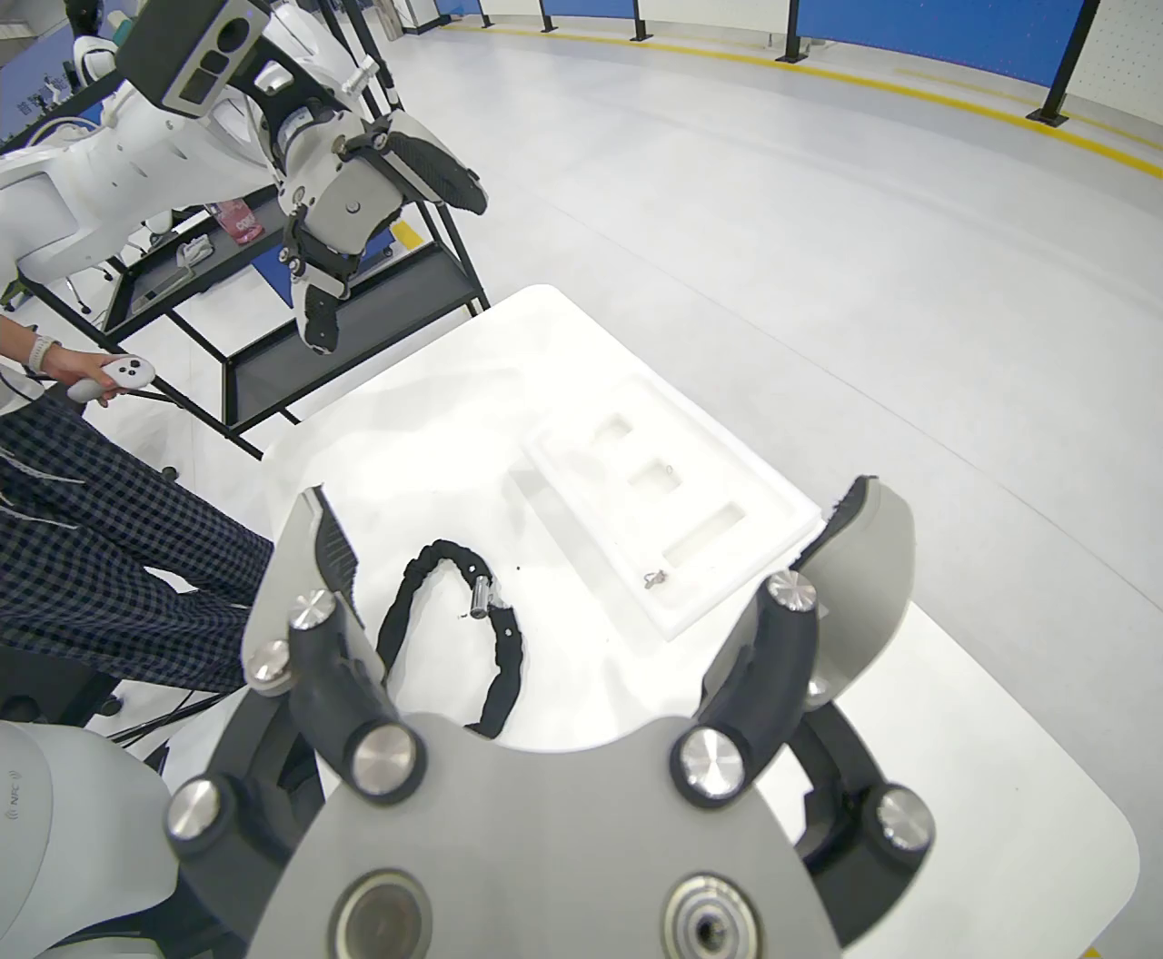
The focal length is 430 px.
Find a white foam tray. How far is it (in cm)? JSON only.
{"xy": [668, 494], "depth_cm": 49.8}
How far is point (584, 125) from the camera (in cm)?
240.8
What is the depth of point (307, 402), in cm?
165.2
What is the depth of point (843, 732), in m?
0.08
